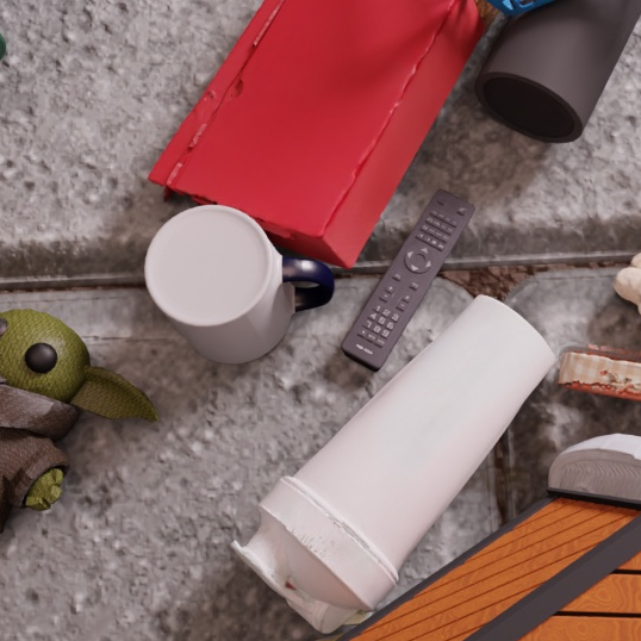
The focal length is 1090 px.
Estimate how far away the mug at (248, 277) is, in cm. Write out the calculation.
Opposite edges: (174, 215), (283, 338)
True span across the line of sight ≈ 10.6 cm
Span in the image = √((283 - 174)² + (338 - 215)²) = 164 px
Depth = focal length · true span / span in the image = 1090 · 10.6 / 164 = 70.5 cm
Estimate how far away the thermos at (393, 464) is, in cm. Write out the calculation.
Opposite edges: (523, 317), (280, 596)
True span across the line of sight ≈ 22.9 cm
Span in the image = √((523 - 280)² + (596 - 317)²) = 370 px
Depth = focal length · true span / span in the image = 1090 · 22.9 / 370 = 67.5 cm
